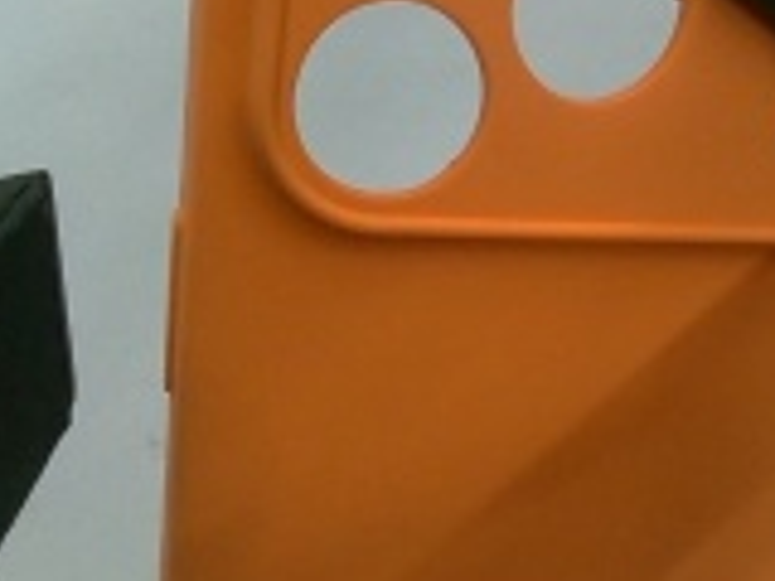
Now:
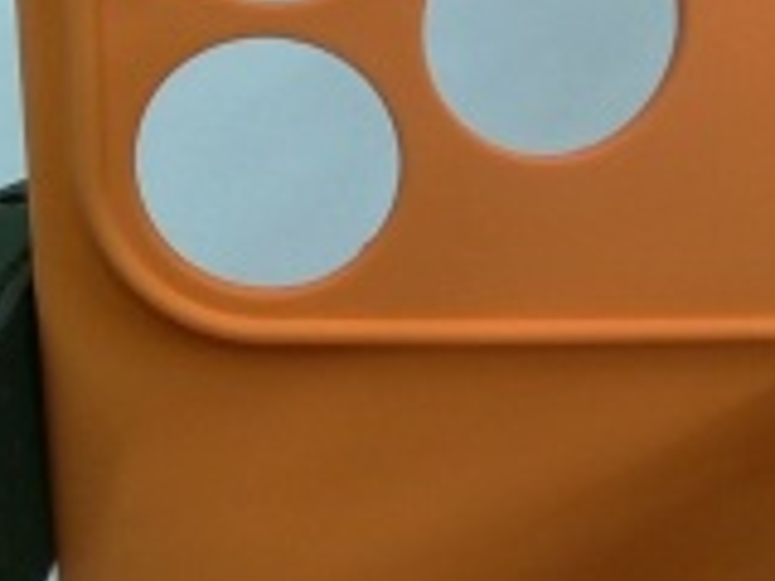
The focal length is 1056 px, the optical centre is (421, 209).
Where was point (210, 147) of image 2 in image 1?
[61, 165]
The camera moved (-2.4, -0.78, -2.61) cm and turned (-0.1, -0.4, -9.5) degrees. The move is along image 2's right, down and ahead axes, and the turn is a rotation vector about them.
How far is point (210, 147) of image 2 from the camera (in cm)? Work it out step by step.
In image 1: (61, 165)
Lens distortion: small
With the camera's turn undone = (61, 165) rotated by (0.1, 0.4, 9.5) degrees = (81, 105)
Shift in x = 81 - 210 = -129 px
Pixels from centre = 81 - 421 = -340 px
Depth = (focal length × move right - pixels from centre × move ahead) / shift = (1056 × (-2.4) - (-340) × (-2.61)) / (-129) = (-2534.4 - 887.4) / (-129) = -3421.8 / (-129) = 26.5 cm
